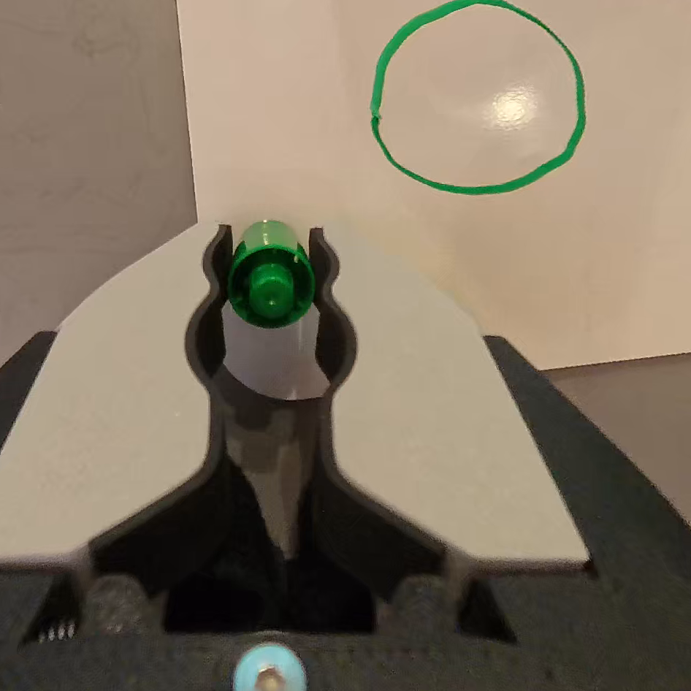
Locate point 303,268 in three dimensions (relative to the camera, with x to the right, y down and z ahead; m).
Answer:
(-0.010, -0.017, 0.119)

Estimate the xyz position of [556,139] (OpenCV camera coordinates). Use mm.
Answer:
(56, -58, 164)

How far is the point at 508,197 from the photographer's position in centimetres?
16.1

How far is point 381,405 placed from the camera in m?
0.083

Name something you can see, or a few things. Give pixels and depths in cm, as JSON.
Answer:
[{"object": "green cap", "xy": [267, 280], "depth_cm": 11.3}]

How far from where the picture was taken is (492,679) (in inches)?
2.17

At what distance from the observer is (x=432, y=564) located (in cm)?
6.8

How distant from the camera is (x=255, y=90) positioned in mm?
143

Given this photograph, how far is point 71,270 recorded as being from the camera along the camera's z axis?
0.134 m

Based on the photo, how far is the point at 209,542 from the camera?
76 millimetres

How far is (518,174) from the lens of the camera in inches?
6.36
